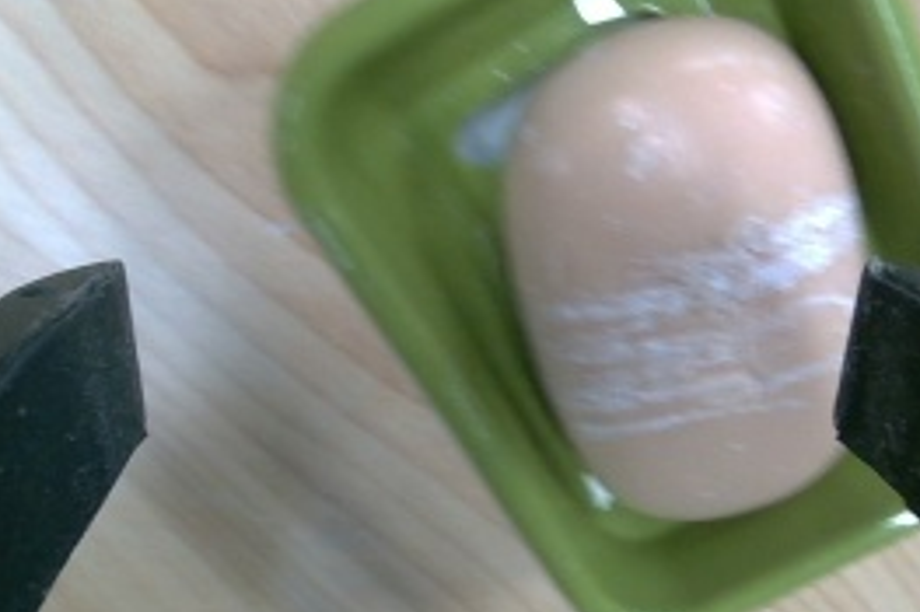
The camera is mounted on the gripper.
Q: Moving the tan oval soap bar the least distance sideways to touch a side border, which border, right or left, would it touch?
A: right
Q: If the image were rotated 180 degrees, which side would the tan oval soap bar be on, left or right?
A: left
